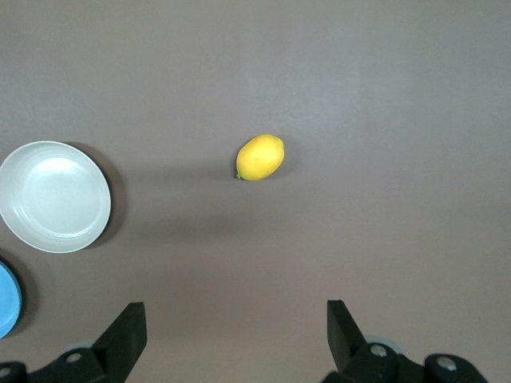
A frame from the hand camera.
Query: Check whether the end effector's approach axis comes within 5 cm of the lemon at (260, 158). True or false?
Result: False.
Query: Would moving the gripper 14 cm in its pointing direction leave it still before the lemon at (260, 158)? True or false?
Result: True.
